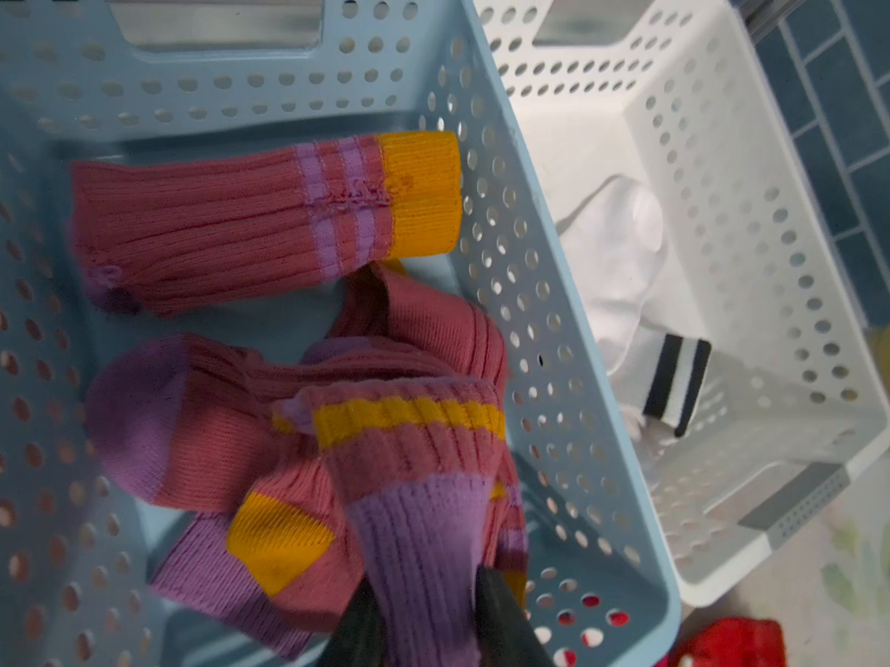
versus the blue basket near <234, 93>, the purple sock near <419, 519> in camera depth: closer
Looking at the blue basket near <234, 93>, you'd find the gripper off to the right in this shot.
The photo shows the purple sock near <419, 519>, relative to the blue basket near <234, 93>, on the right.
